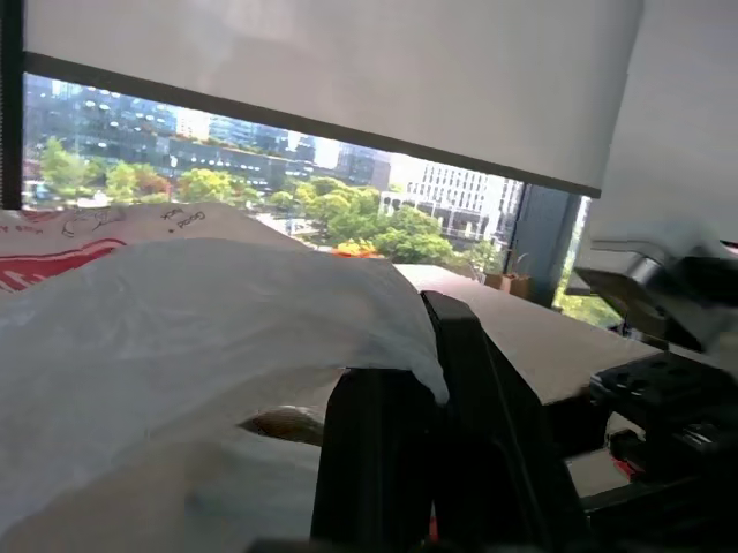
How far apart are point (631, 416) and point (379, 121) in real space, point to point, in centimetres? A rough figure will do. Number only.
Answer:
70
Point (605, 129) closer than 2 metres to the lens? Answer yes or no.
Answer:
yes
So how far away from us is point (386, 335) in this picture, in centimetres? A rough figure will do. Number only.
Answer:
7
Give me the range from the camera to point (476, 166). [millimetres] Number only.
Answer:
888
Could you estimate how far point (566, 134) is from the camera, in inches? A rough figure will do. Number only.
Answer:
38
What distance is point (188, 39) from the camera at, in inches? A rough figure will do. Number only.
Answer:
24
